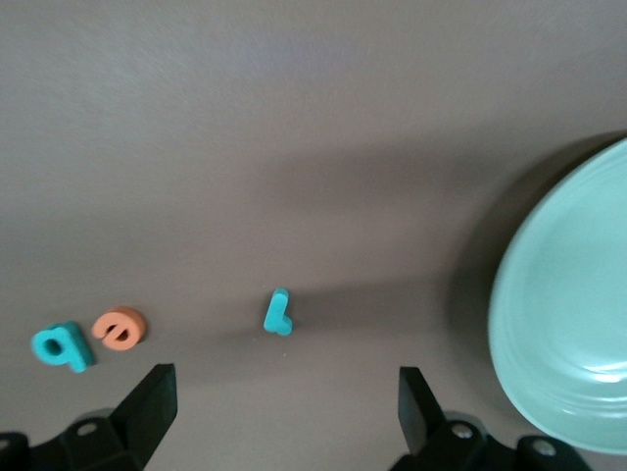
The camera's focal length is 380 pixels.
Query: Tell me the gap between the fingertips and the blue plate @ 558,303.
Result: 16.8 cm
